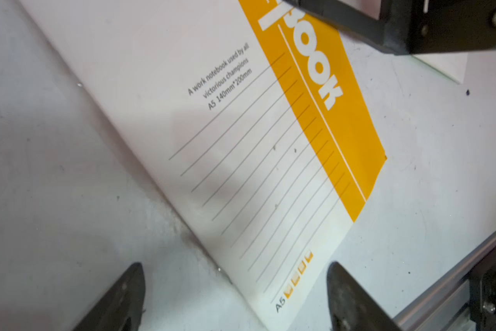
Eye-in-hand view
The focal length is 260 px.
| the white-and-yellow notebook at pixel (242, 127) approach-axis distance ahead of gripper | 53 millimeters |
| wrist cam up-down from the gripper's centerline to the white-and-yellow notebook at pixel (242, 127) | Up: 31 millimeters |
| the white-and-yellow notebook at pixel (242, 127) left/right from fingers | Right: 5 millimeters |
